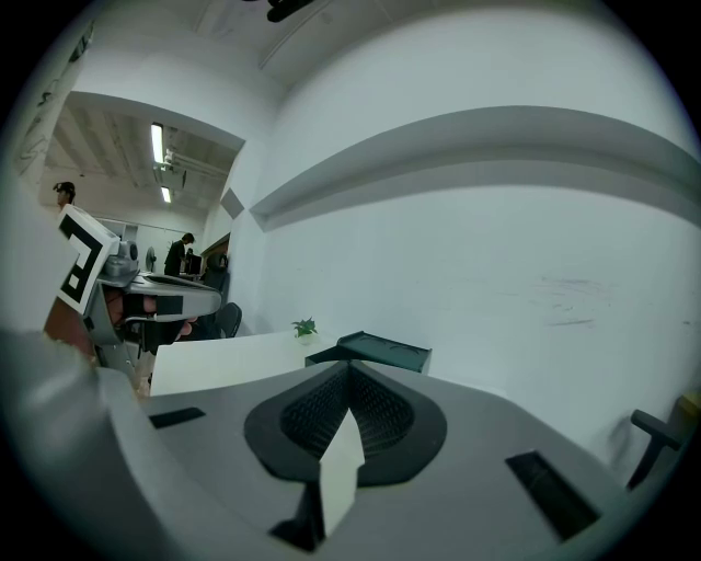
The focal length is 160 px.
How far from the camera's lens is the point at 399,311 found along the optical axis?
524 millimetres

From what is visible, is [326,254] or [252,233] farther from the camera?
[252,233]

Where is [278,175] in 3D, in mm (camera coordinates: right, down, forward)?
(-424, -607, 846)

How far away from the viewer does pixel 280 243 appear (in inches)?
40.88

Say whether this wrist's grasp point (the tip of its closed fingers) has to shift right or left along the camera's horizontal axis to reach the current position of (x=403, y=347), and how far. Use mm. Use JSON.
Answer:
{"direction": "right", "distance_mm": 169}

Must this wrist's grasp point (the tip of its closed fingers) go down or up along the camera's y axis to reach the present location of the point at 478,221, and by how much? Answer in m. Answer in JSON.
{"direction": "up", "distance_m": 0.216}

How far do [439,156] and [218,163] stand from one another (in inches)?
161.27

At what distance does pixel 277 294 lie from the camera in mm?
1006

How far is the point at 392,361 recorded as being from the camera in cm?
37.9

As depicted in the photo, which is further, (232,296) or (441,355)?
(232,296)

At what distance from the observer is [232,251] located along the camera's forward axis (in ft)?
3.927

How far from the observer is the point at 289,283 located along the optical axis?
925 mm

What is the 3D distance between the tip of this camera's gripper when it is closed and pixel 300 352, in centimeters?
48.0

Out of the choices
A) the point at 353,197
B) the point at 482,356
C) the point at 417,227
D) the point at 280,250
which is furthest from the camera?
the point at 280,250

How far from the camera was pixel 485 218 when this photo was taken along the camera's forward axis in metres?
0.381

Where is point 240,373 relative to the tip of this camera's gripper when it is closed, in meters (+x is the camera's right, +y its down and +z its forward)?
(-0.267, 0.186, 0.228)

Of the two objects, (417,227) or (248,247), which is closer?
(417,227)

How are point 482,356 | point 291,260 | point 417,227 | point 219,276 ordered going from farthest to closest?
point 219,276
point 291,260
point 417,227
point 482,356

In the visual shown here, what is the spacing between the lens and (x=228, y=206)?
1.237 m

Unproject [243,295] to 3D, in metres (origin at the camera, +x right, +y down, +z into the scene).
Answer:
(-0.834, 0.137, 1.161)

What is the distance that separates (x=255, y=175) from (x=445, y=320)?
159.3cm

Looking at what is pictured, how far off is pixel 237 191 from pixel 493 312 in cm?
164.7

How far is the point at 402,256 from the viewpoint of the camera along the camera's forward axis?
1.753 feet

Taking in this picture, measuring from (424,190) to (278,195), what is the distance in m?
0.832

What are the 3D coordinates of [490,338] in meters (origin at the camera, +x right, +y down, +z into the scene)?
(0.379, 0.163, 0.353)

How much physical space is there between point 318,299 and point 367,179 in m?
0.589

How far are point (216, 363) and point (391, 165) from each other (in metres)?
0.894
